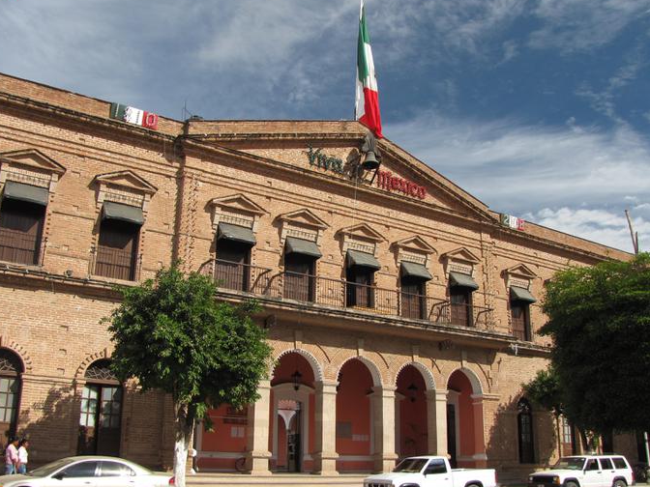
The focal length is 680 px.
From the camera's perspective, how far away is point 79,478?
46.4 feet

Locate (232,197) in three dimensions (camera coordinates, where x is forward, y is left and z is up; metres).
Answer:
(22.41, 3.03, 1.50)

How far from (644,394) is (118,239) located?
1482 cm

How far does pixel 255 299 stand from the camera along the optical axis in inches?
795

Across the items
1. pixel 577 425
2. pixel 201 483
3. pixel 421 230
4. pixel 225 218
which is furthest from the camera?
pixel 421 230

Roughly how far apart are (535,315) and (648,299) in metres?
18.7

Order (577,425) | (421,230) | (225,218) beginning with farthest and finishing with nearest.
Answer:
(421,230) > (225,218) > (577,425)

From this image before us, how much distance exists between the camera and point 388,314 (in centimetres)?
2443

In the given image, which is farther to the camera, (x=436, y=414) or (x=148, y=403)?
(x=436, y=414)

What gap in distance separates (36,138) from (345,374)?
13.4 meters

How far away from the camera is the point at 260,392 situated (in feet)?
67.7

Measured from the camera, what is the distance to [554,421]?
2853cm

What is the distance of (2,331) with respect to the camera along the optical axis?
58.4 ft

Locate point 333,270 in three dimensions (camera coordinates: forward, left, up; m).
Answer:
(24.03, -0.29, -0.94)

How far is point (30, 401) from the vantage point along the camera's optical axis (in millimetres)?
17780

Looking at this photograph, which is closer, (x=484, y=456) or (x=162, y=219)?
(x=162, y=219)

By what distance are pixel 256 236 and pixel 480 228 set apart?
10756 millimetres

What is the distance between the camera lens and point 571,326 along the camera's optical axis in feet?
41.6

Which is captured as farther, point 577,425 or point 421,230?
point 421,230

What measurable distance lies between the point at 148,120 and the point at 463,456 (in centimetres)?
1686

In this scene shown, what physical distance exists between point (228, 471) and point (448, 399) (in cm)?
973

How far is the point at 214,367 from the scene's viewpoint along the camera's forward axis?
16.8 m

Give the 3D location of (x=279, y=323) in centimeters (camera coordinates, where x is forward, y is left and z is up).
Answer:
(2181, 147, -255)
